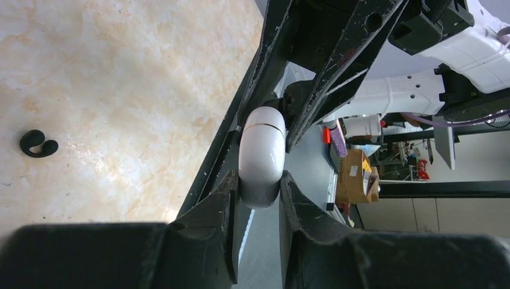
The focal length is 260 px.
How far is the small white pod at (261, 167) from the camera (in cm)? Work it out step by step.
Real size ≈ 5.1 cm
Endpoints: (260, 208), (263, 107)
Size in the image = √((263 - 260)² + (208 - 107)²) = 101 px
Depth = focal length · real size / size in the image = 260 · 5.1 / 101 = 13.1 cm
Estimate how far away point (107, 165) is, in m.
0.289
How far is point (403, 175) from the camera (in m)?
5.297
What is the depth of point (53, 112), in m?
0.250
